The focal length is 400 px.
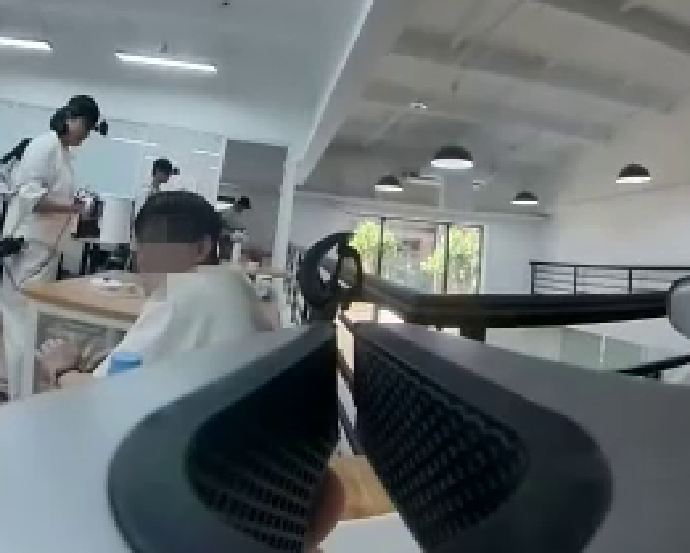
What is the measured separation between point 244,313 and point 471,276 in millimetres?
6032

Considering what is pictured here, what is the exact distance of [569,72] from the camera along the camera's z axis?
14.653 feet

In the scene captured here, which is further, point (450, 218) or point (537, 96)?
point (450, 218)

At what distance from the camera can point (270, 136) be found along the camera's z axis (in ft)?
16.911

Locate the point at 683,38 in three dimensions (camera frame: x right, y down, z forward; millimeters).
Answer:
(3984, -2358, 3203)

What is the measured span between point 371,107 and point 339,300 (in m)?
5.480

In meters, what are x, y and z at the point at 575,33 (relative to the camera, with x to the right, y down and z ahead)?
(2.687, -2.554, 3.559)

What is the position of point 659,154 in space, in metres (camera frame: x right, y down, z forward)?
(4.888, -1.505, 5.085)

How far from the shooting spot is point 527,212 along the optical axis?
21.239 feet

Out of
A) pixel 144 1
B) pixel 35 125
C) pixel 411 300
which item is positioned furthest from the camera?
pixel 35 125

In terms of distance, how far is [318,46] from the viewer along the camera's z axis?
4.534m

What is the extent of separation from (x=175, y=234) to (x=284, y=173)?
4.603 m

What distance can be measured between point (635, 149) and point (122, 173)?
7776 mm

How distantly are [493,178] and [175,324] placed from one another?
6384 mm

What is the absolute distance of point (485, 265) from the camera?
646.7 centimetres

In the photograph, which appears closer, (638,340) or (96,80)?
(96,80)

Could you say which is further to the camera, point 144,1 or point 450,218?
point 450,218

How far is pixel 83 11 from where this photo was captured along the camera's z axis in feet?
12.709

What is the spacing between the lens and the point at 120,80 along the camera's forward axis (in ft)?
15.280

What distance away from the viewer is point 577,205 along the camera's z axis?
6398mm

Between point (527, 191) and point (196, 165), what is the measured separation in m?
5.231

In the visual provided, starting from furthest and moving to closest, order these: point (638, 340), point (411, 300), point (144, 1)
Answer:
point (638, 340), point (144, 1), point (411, 300)

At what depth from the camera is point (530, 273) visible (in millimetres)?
6554
